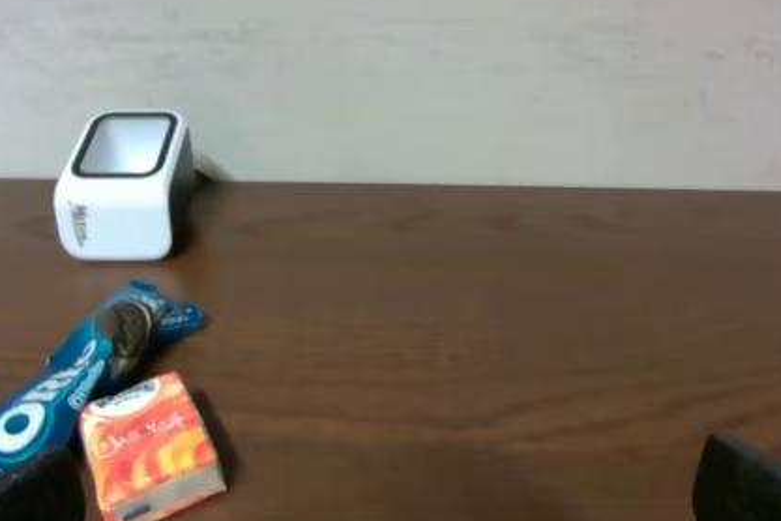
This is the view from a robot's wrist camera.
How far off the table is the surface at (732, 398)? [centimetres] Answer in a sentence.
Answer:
It's 0.0 cm up.
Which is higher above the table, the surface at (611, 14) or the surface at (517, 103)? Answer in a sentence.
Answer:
The surface at (611, 14) is higher.
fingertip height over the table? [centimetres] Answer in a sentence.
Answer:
The drop is 16.1 cm.
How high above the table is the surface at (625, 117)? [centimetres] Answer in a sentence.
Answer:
It's 7.1 cm up.
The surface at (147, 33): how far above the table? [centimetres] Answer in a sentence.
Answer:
Its height is 14.2 cm.
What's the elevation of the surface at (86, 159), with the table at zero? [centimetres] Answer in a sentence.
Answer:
Its height is 7.0 cm.
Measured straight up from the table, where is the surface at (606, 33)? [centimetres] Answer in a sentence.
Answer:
Its height is 14.5 cm.
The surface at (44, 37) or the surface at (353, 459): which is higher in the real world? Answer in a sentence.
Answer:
The surface at (44, 37) is higher.
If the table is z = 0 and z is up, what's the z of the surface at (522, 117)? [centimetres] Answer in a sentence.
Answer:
Its height is 7.0 cm.
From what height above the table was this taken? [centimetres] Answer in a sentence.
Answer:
The camera is at 24.1 cm.
